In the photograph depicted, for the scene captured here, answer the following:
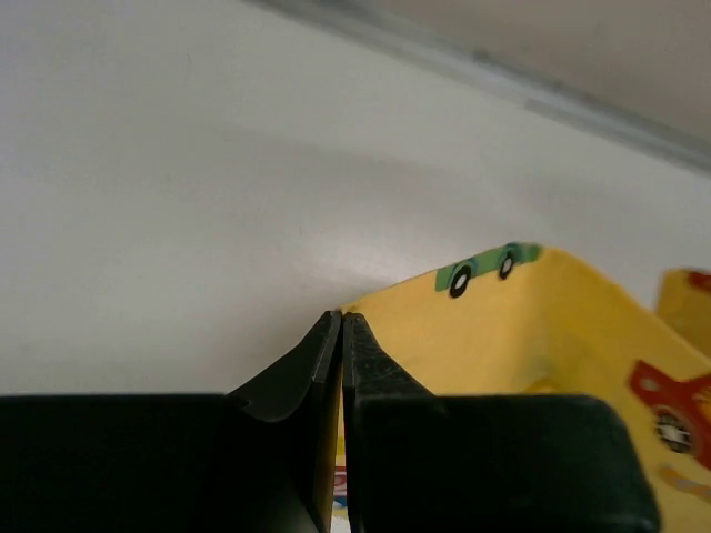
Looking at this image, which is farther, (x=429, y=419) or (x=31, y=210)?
(x=31, y=210)

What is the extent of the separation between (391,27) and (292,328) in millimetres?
274

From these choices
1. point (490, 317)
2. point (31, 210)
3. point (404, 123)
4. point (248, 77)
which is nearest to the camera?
point (490, 317)

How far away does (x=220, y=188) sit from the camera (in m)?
0.329

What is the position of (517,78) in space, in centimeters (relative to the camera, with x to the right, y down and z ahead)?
(15.0, -18.4, 40.9)

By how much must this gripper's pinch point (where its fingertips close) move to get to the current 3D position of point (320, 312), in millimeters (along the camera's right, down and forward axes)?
(-24, 15, 189)

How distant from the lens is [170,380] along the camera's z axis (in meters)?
0.307

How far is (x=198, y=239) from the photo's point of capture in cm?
32.1

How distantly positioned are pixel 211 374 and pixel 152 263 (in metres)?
0.091

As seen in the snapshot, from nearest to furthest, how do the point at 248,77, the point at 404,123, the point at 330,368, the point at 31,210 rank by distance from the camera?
the point at 330,368
the point at 31,210
the point at 248,77
the point at 404,123

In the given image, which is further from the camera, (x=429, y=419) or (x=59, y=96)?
(x=59, y=96)

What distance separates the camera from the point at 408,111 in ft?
1.238

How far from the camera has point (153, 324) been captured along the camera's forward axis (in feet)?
1.012

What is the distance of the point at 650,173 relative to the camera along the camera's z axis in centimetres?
44.0

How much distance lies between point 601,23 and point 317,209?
265 mm

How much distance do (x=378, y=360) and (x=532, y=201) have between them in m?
0.350

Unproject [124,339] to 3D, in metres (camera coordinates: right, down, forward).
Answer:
(-0.164, 0.047, 0.303)

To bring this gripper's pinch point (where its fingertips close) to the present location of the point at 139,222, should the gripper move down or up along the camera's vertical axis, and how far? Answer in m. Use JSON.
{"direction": "up", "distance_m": 0.053}

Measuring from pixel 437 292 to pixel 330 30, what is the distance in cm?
27.0

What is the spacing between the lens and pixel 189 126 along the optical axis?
1.080ft

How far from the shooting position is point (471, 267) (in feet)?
0.763

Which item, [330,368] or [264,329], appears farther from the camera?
[264,329]

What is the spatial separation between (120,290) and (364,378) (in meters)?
0.277

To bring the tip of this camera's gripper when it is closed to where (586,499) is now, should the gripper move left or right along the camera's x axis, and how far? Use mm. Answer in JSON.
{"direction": "right", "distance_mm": 21}

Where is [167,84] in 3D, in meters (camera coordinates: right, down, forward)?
(-0.146, -0.143, 0.329)

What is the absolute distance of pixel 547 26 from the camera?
0.348 m

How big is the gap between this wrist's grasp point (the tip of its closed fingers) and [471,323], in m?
0.115
